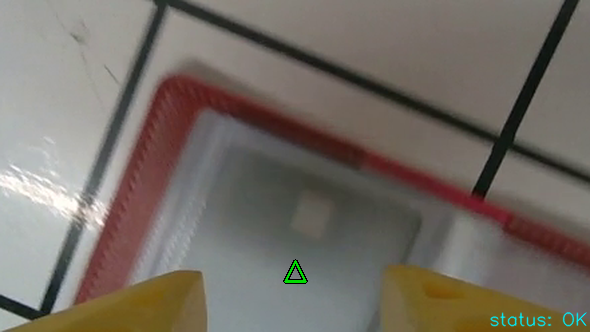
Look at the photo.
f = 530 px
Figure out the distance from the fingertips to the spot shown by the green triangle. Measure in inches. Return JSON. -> {"estimate_in": 2.1}
